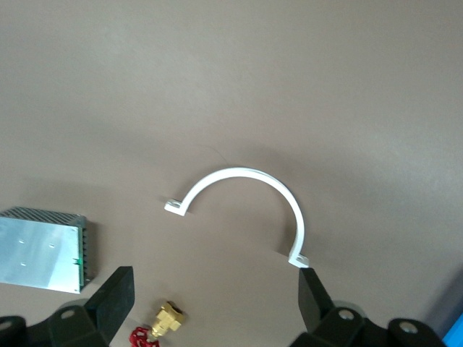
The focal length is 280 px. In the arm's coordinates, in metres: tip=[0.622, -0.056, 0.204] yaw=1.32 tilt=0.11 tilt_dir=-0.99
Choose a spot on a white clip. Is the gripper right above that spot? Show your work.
White clip: pixel (176, 206)
Going straight down, the gripper lands at: (237, 197)
Offset right in the image ≈ -0.078 m
Offset up in the image ≈ -0.007 m
Image right, in the arm's axes = (cos(yaw), sin(yaw)) = (cos(1.32), sin(1.32)) = (0.248, 0.969)
Image up, in the arm's axes = (-sin(yaw), cos(yaw)) = (-0.969, 0.248)
Move = offset right × image right + offset up × image up = -0.078 × (0.248, 0.969) + (-0.007) × (-0.969, 0.248) = (-0.013, -0.077) m
New position = tip + move = (0.622, -0.056) + (-0.013, -0.077) = (0.609, -0.133) m
Distance to move = √((-0.013)² + (-0.077)²) = 0.078 m
Lined up (within 0.02 m)? 0.078 ≥ 0.02, so no
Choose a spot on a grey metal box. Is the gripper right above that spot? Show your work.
Grey metal box: pixel (42, 242)
Going straight down, the gripper lands at: (237, 197)
Offset right in the image ≈ -0.257 m
Offset up in the image ≈ -0.053 m
Image right, in the arm's axes = (cos(yaw), sin(yaw)) = (cos(1.32), sin(1.32)) = (0.248, 0.969)
Image up, in the arm's axes = (-sin(yaw), cos(yaw)) = (-0.969, 0.248)
Move = offset right × image right + offset up × image up = -0.257 × (0.248, 0.969) + (-0.053) × (-0.969, 0.248) = (-0.012, -0.262) m
New position = tip + move = (0.622, -0.056) + (-0.012, -0.262) = (0.610, -0.318) m
Distance to move = √((-0.012)² + (-0.262)²) = 0.262 m
Lined up (within 0.02 m)? 0.262 ≥ 0.02, so no
